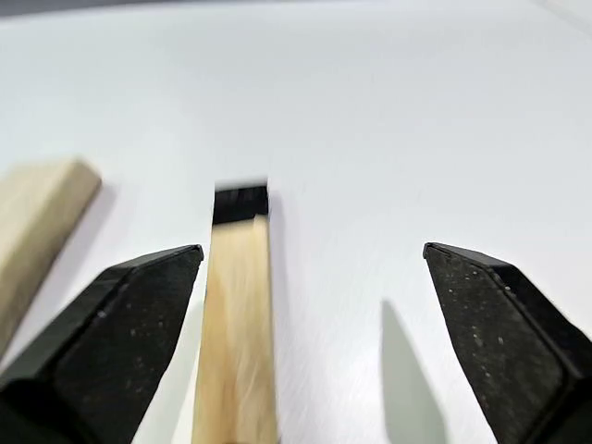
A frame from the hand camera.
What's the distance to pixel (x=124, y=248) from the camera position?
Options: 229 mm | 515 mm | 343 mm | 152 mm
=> 152 mm
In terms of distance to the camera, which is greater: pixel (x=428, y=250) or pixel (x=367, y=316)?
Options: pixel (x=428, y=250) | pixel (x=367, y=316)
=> pixel (x=367, y=316)
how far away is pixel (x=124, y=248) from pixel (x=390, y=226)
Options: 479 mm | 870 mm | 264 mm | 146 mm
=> 146 mm
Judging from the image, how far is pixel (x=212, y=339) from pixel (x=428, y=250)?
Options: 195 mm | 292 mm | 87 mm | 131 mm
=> 87 mm
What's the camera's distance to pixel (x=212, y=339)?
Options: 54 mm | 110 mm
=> 110 mm
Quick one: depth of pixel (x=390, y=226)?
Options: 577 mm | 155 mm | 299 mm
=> 155 mm
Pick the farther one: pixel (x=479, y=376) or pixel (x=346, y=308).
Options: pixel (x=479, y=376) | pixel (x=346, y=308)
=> pixel (x=346, y=308)
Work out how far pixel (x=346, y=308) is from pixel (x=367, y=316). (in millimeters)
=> 10 mm.
